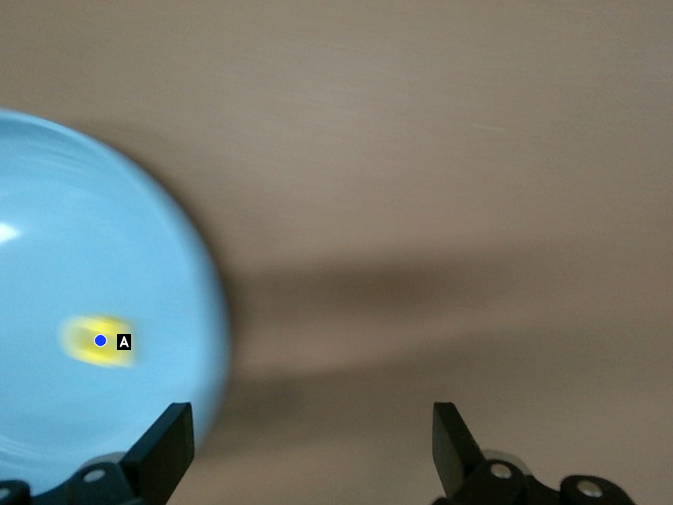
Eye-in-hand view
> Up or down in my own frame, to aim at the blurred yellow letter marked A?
Up.
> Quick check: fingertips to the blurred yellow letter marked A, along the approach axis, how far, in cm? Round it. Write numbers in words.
Five centimetres.
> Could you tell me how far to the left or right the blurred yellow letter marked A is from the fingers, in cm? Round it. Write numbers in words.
Left eleven centimetres.
